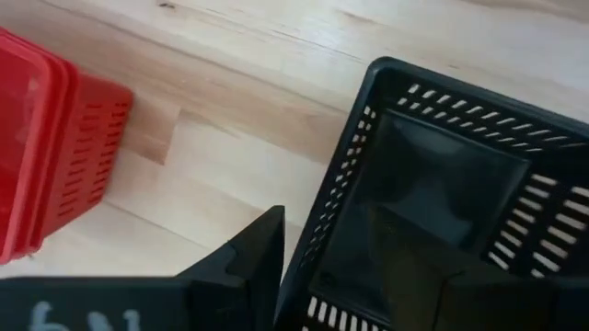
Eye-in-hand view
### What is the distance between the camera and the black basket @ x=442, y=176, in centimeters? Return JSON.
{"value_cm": 17.0}

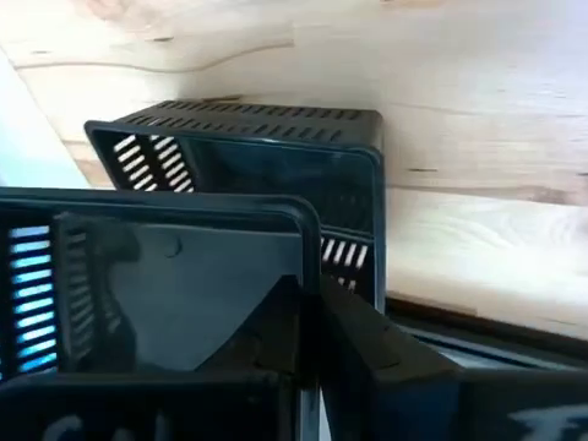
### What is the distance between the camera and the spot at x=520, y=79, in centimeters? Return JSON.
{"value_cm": 16.0}

